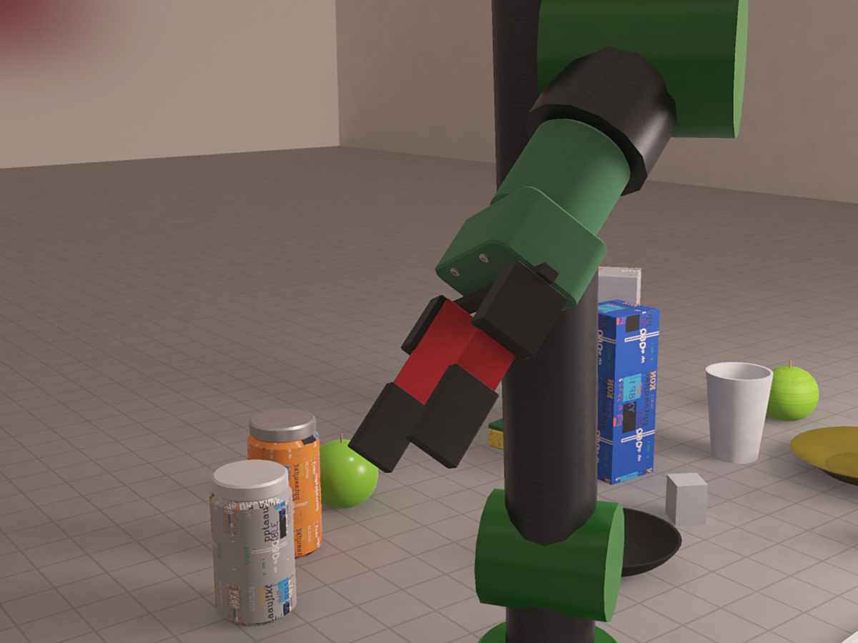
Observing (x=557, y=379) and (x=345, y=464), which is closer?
(x=557, y=379)

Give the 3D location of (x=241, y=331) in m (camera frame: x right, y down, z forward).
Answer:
(-0.339, 0.017, 2.018)

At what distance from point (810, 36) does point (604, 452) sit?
279.4 centimetres

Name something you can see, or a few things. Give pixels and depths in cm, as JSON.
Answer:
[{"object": "box", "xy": [626, 389], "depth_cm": 127.2}, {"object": "jar", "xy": [252, 542], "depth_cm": 95.4}]

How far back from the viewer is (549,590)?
811 millimetres

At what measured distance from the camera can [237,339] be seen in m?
1.962

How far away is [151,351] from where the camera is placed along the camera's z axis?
1883 millimetres

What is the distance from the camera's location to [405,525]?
1.184 metres

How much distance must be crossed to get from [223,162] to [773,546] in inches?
170.05

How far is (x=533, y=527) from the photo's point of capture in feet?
2.655

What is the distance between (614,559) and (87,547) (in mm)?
575

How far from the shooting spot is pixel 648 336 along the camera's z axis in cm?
127.7

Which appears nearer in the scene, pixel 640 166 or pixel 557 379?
pixel 640 166

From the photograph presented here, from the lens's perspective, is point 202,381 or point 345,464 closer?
point 345,464

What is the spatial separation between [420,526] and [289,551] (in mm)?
230

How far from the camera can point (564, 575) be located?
2.636 feet

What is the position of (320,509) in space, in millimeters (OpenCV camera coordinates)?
(-109, 189, 1121)

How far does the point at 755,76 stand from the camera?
3837 mm
